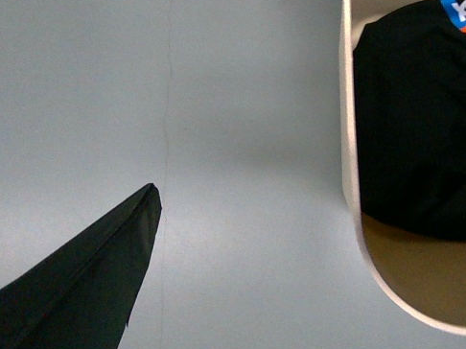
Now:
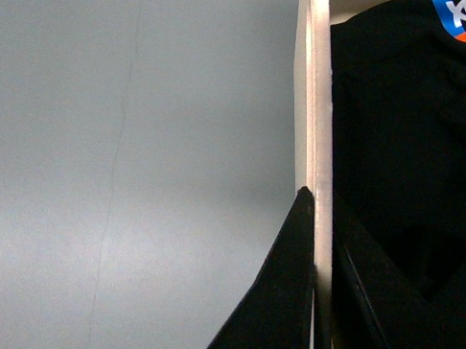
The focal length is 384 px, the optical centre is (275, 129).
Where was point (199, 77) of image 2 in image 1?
[253, 99]
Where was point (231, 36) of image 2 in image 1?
[282, 52]
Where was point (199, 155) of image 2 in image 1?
[261, 184]
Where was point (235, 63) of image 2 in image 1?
[289, 82]
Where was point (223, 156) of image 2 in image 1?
[286, 184]
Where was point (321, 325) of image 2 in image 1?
on the gripper
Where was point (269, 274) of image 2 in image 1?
on the gripper
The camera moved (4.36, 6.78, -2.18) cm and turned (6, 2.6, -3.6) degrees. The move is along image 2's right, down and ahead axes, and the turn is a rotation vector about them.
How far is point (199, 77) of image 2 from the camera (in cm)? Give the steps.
Same point in image 1: (253, 99)
Lens distortion: small
Without the rotation = (253, 99) rotated by (-6, -2.6, 3.6) degrees = (236, 137)
Shift in y = 137 - 77 = 60 px
Pixels from centre = 137 - 129 = 8 px
Depth = (focal length * move down - pixels from centre * move ahead) / shift = (384 * 6.78 - 8 * (-2.18)) / 60 = (2603.52 - (-17.44)) / 60 = 2620.96 / 60 = 43.7 cm
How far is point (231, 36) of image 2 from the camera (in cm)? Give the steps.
Same point in image 1: (282, 52)
Lens distortion: small
Without the rotation = (282, 52) rotated by (-6, -2.6, 3.6) degrees = (268, 93)
Shift in y = 93 - 36 = 57 px
Pixels from centre = 93 - 129 = -36 px
Depth = (focal length * move down - pixels from centre * move ahead) / shift = (384 * 6.78 - (-36) * (-2.18)) / 57 = (2603.52 - 78.48) / 57 = 2525.04 / 57 = 44.3 cm
